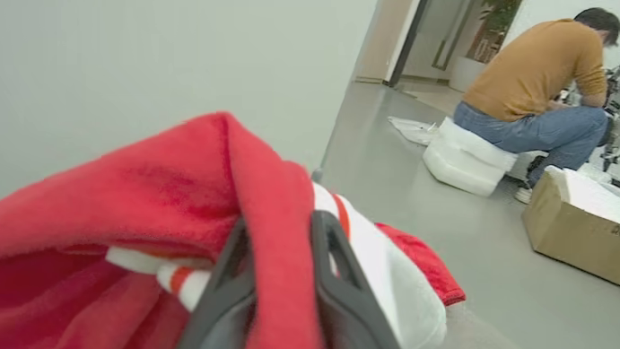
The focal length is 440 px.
Looking at this photo, what's the depth of the person at [543, 85]?

Roughly 206cm.

What's the distance to the spot at [417, 118] from the camera position?

Roughly 345cm.

the depth at the white block at [461, 161]?

Roughly 222cm.

Depth to the cardboard box at [606, 256], please.

Roughly 175cm.

How far is the spot at [486, 248] from where the picture was taken?

Roughly 178cm.

Tell me how far into the scene the spot at [479, 270] sits, measured from the camera.

Roughly 161cm.

